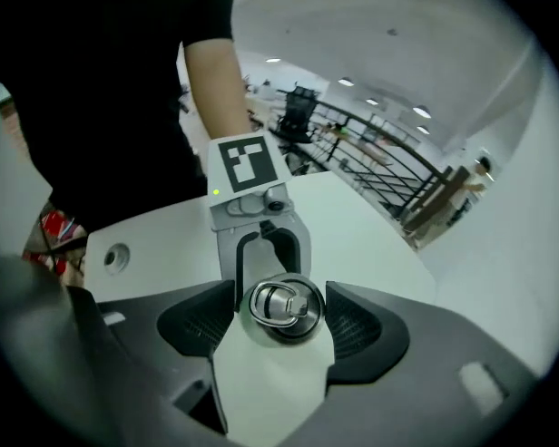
* **the spot at pixel (x=229, y=254) distance from viewpoint:** 12 cm
* **lens-to-lid at (x=282, y=306) distance:** 8 cm
* **the spot at pixel (x=343, y=130) depth from viewpoint:** 147 cm
* **the spot at pixel (x=326, y=159) camera distance:** 198 cm
* **the spot at pixel (x=351, y=196) distance from viewpoint:** 42 cm
* **camera-to-spot at pixel (x=319, y=159) distance:** 194 cm
